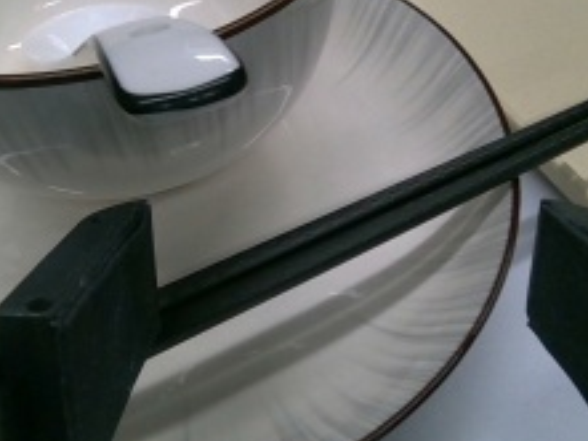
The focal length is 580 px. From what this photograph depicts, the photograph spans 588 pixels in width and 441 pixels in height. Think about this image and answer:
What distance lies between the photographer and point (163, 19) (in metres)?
0.09

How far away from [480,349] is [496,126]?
56 mm

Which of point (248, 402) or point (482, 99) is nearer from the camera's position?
point (248, 402)

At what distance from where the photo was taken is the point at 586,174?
6.81 inches

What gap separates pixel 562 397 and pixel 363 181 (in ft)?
0.24

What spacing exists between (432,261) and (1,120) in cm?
10.1

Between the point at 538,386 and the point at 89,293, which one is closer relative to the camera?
the point at 89,293

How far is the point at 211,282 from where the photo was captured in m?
0.10

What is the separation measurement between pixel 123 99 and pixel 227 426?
8.0 cm

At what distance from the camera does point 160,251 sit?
155 millimetres

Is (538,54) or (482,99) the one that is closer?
(482,99)

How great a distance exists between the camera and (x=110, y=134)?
10.6 centimetres

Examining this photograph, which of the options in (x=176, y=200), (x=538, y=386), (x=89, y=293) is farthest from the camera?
(x=176, y=200)

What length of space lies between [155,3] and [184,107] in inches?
4.76

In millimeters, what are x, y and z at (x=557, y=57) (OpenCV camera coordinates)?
(94, -59, 206)

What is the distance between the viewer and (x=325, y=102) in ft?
0.61

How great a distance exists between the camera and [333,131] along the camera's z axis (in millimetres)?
179

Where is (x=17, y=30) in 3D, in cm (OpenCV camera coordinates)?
(-7.7, -5.3, 15.8)

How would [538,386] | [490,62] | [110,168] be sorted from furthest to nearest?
1. [490,62]
2. [538,386]
3. [110,168]

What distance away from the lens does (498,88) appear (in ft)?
0.64

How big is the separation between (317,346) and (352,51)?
101 mm

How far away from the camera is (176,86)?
7.3 centimetres

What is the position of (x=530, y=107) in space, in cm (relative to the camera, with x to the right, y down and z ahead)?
(7.8, -3.7, 19.0)
